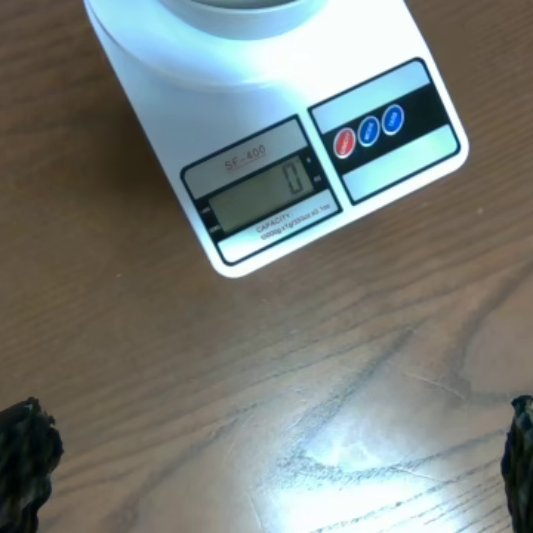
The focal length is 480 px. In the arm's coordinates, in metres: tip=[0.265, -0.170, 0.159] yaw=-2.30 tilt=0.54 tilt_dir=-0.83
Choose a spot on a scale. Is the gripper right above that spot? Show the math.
Scale: pixel (286, 89)
Going straight down, the gripper lands at: (263, 353)
Offset right in the picture: about 0.009 m
Offset up in the picture: about 0.135 m
Picture right, in the arm's axes = (cos(yaw), sin(yaw)) = (cos(-2.30), sin(-2.30)) = (-0.666, -0.746)
Picture up, in the arm's axes = (-sin(yaw), cos(yaw)) = (0.746, -0.666)
Move = offset right * picture right + offset up * picture up = 0.009 * (-0.666, -0.746) + 0.135 * (0.746, -0.666) = (0.095, -0.097) m
Target = tip + move = (0.265, -0.170) + (0.095, -0.097) = (0.360, -0.267) m
Length of the move = sqrt(0.095^2 + (-0.097)^2) = 0.136 m
Lined up (within 0.02 m)? 0.136 >= 0.02, so no
